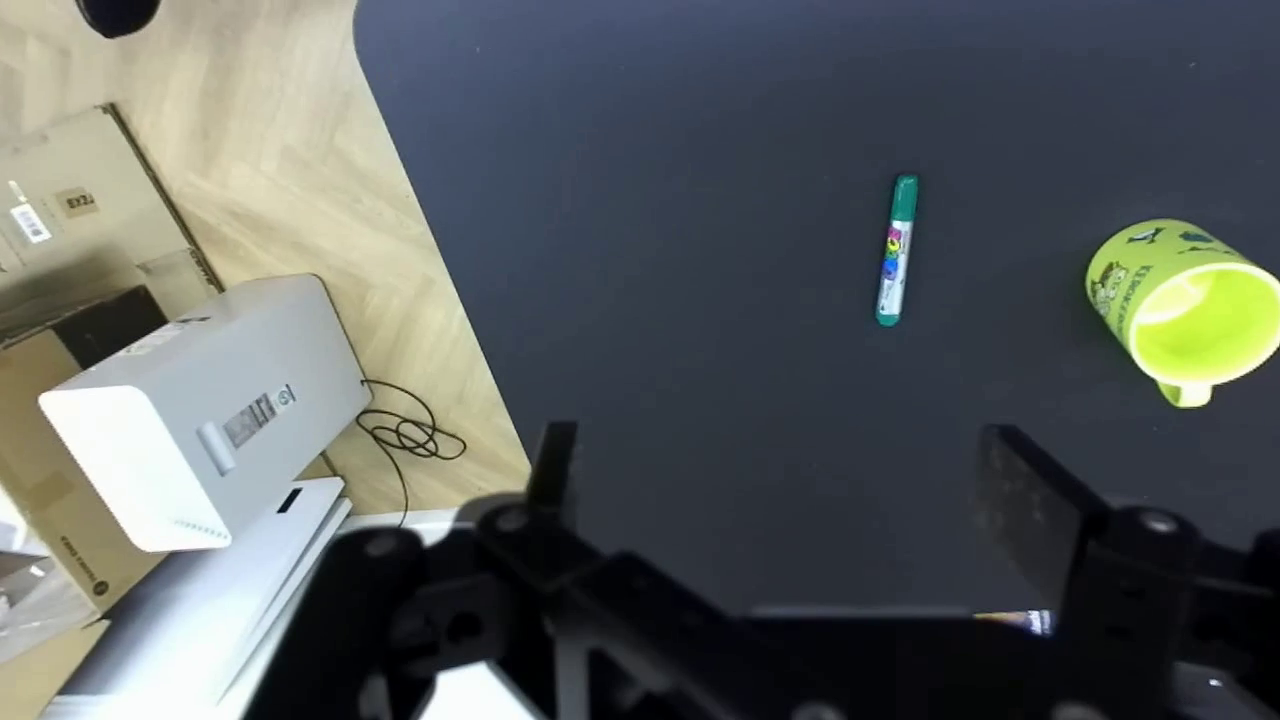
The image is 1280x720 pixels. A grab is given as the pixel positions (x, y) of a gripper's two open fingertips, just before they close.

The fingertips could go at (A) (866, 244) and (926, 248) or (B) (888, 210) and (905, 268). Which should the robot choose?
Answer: A

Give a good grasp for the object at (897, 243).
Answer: [[871, 248], [919, 250]]

